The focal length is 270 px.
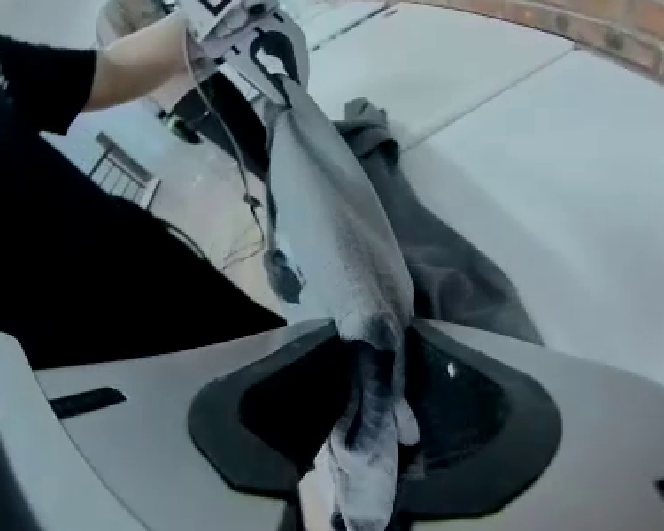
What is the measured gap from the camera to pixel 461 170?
0.289m

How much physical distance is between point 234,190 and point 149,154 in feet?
6.193

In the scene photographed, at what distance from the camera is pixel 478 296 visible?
0.222 m

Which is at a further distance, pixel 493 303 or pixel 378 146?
pixel 378 146

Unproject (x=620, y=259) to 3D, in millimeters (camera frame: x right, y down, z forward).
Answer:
(248, 13, 158)

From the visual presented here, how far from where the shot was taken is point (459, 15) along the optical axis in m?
0.432

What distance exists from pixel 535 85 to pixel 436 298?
1.152 feet

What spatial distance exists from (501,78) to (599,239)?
30.2 cm

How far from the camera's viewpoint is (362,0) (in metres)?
1.002

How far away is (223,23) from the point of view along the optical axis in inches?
8.55

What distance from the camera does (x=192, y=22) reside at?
200 millimetres

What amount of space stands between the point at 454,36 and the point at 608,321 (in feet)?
2.027

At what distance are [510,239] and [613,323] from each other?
0.121 m

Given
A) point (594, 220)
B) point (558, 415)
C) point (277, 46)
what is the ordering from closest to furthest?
point (558, 415) < point (594, 220) < point (277, 46)

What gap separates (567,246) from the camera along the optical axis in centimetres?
19.3

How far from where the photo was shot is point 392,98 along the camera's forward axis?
42.4cm

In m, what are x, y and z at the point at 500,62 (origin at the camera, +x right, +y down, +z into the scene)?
(0.282, -0.334, 0.308)

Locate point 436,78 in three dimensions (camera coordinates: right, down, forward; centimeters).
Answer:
(18.4, -33.3, 37.8)

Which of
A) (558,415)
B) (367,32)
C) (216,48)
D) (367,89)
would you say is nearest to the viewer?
(558,415)

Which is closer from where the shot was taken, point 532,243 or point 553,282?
point 553,282

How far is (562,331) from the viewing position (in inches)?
6.99

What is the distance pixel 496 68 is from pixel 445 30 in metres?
0.259

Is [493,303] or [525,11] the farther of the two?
[525,11]
